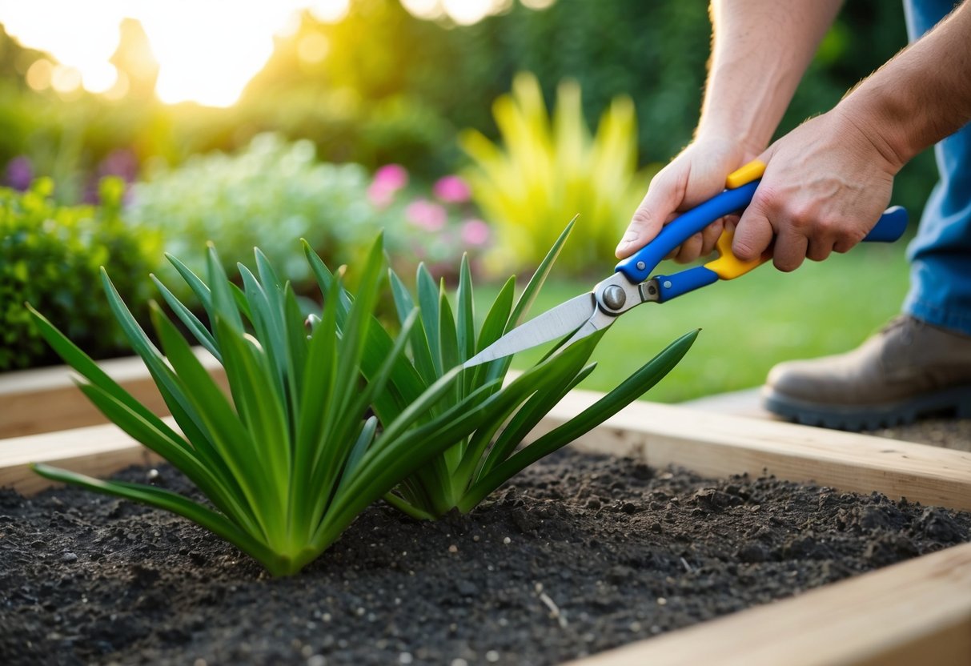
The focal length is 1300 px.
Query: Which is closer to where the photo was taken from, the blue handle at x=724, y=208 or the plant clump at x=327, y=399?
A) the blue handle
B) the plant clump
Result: B
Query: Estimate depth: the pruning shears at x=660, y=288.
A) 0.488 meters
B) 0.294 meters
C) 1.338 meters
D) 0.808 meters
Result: D
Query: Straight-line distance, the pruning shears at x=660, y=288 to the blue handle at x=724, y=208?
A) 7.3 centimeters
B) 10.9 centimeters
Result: A
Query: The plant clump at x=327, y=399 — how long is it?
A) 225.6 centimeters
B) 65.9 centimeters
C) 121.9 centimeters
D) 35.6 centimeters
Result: D
